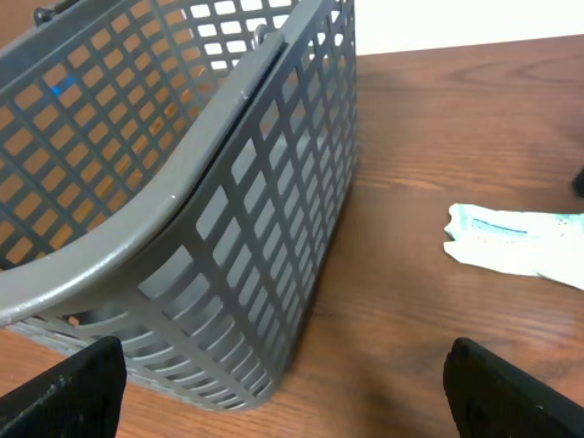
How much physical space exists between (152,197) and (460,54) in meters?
0.672

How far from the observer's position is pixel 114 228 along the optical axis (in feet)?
0.416

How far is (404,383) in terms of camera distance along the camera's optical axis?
342mm

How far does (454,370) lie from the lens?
9.0cm

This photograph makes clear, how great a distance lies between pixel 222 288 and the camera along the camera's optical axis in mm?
208

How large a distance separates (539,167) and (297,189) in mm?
332

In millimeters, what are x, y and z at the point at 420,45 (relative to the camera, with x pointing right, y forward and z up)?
(225, 699, 305)

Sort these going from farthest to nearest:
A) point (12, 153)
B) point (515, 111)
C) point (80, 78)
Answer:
point (515, 111), point (80, 78), point (12, 153)

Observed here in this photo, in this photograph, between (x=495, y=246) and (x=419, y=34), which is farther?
(x=419, y=34)

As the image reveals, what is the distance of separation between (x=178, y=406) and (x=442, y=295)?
0.278 m

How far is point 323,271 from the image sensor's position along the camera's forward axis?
43.8 cm

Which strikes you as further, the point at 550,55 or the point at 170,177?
the point at 550,55

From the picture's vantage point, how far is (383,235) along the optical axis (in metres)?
0.450

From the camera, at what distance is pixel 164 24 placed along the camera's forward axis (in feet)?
1.589

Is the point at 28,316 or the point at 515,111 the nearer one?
the point at 28,316

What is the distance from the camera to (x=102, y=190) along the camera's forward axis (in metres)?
0.436

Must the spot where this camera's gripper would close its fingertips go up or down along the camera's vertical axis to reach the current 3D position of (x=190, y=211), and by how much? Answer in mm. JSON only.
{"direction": "up", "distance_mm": 37}

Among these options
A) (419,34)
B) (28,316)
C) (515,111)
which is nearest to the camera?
(28,316)

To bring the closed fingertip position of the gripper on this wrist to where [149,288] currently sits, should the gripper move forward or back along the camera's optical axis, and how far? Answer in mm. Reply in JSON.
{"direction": "forward", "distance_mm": 81}

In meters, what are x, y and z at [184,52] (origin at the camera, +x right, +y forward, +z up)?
(-0.141, 0.511, 0.217)

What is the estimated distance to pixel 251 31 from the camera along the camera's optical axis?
0.467 metres

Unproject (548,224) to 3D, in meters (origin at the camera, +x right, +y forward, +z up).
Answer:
(0.246, 0.384, -0.005)

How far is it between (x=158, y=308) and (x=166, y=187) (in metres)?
0.066

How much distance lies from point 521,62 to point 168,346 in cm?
64.6

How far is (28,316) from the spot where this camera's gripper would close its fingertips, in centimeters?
8.0

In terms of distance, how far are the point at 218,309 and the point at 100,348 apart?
5.07 inches

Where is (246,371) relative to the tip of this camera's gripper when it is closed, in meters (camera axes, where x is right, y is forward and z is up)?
(-0.029, 0.181, -0.073)
